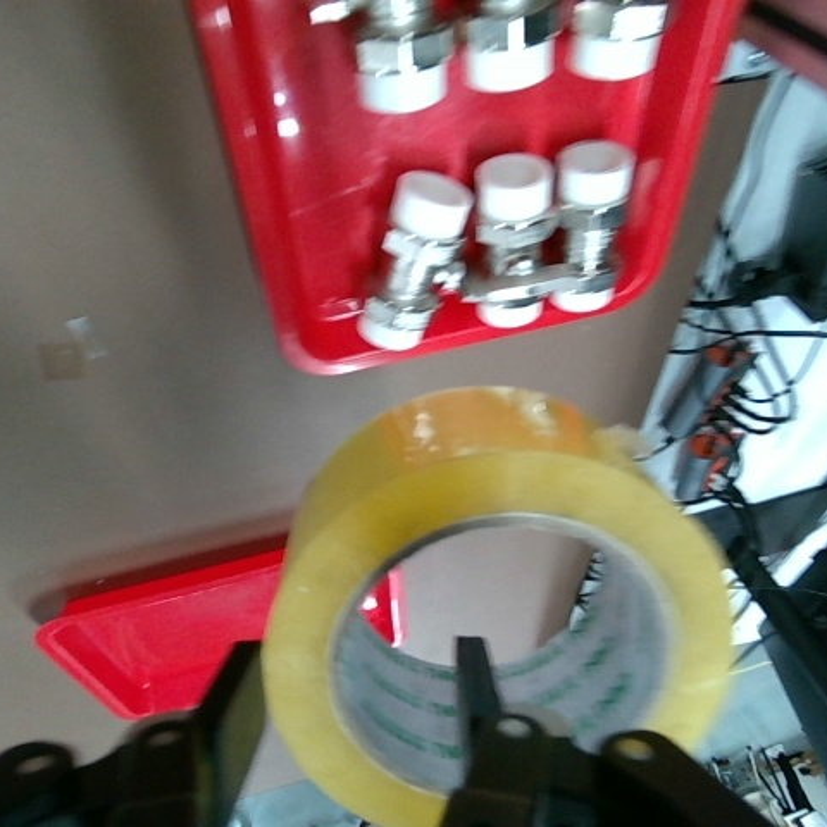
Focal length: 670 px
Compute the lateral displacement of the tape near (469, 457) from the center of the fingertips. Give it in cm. right by 2.4 centimeters
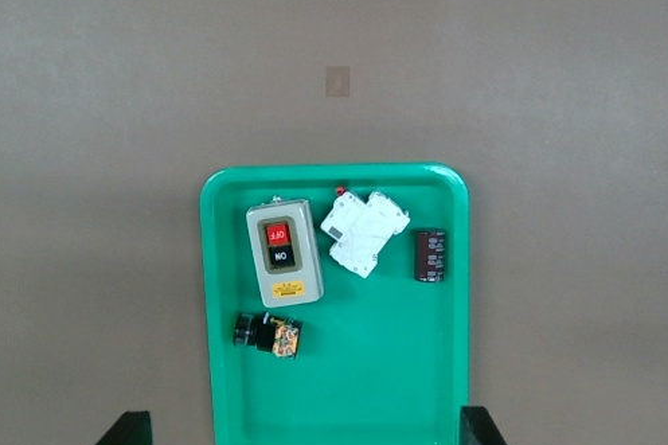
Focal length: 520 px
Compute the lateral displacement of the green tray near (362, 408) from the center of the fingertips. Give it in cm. right by 3.2 centimeters
